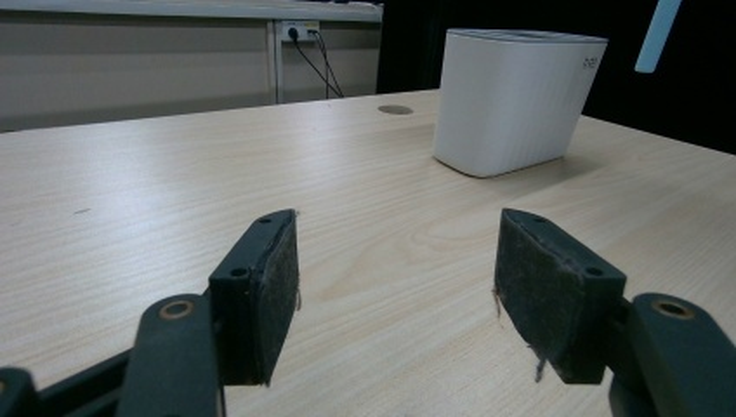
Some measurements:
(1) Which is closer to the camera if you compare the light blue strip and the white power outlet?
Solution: The light blue strip
